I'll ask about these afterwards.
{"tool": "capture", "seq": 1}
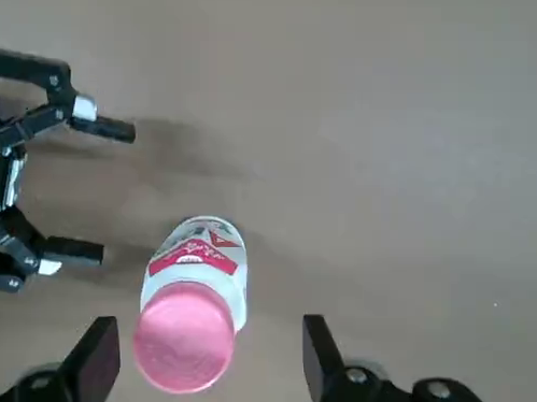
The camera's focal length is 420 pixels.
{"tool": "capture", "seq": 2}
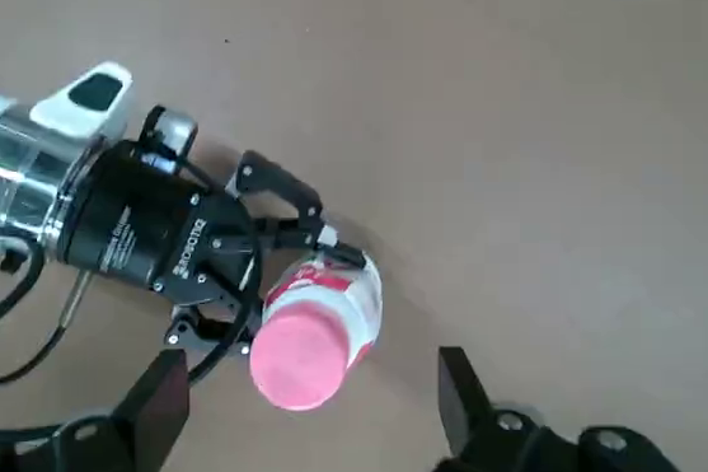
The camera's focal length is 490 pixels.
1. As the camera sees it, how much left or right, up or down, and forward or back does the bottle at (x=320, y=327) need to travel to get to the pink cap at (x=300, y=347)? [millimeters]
9 millimetres to the left / 9 millimetres down / 1 millimetre back
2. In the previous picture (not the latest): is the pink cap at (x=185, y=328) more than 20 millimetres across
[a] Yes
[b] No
[a]
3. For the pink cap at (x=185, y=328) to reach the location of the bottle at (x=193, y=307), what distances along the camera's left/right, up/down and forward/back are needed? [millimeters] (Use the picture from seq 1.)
3 millimetres to the right / 7 millimetres up / 1 millimetre forward
